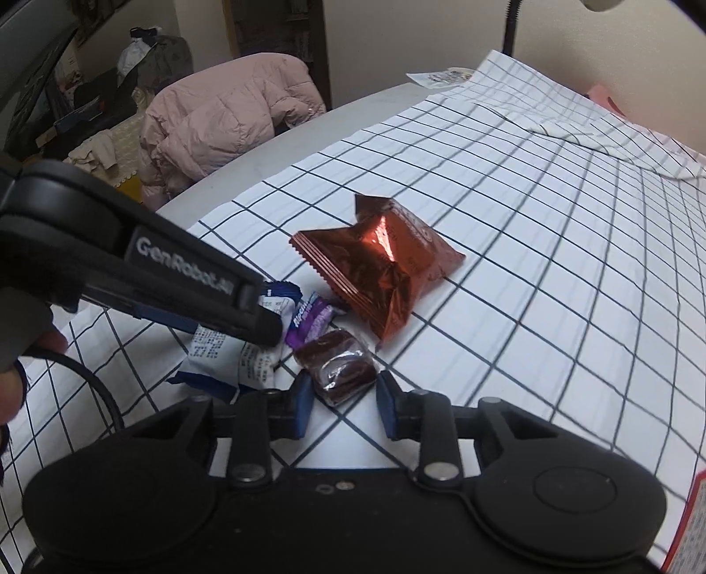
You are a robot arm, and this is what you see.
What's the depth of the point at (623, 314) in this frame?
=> It's 7.4 in away.
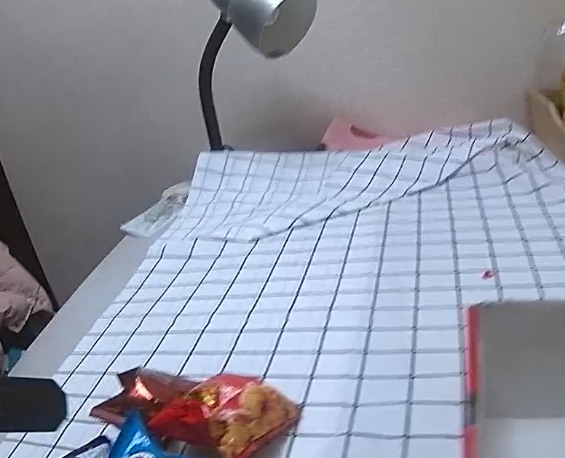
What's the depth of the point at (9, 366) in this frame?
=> It's 44.1 in away.
